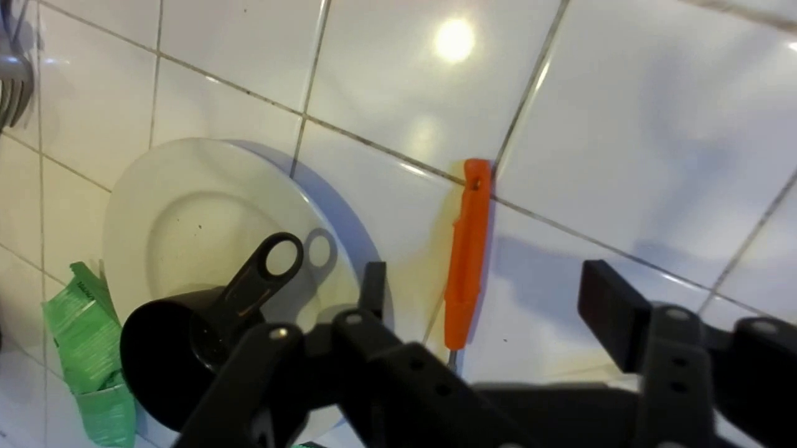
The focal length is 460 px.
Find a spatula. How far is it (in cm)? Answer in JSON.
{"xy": [466, 261], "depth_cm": 23.4}
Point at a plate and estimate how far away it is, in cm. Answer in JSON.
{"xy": [186, 242], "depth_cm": 30.6}
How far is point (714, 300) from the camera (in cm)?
20.6
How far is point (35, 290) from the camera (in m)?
0.42
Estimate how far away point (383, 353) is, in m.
0.10
